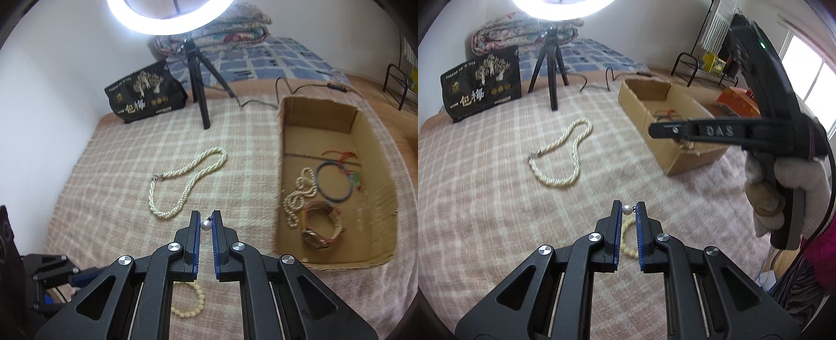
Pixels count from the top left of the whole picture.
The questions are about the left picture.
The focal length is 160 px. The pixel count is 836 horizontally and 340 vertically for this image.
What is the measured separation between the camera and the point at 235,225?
0.671 feet

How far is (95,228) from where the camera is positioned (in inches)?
10.48

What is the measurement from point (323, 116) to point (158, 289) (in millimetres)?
332

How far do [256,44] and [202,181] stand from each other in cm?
99.3

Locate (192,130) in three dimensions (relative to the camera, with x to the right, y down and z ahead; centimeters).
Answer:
(-3.0, -9.7, 34.7)

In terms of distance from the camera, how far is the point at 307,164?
21.7 cm

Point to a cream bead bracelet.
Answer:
(192,301)

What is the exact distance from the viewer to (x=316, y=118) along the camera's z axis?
0.772 ft

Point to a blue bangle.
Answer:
(337, 181)

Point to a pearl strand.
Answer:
(298, 196)

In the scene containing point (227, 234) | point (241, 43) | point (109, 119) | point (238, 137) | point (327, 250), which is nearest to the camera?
point (227, 234)

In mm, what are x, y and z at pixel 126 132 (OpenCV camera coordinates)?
(-241, -126, 436)

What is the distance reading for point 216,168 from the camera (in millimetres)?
266

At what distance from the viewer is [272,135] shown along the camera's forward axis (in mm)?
277

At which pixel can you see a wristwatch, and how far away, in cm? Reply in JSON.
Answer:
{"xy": [323, 227], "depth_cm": 15.7}

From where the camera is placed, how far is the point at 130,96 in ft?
1.31

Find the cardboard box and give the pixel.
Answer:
(376, 146)

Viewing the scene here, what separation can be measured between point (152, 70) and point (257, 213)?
0.41 meters

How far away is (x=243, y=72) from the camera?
0.51 m

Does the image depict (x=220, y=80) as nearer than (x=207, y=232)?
No

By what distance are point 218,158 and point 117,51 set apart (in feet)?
2.70

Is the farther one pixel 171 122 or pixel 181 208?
pixel 171 122

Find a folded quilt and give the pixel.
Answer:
(214, 26)
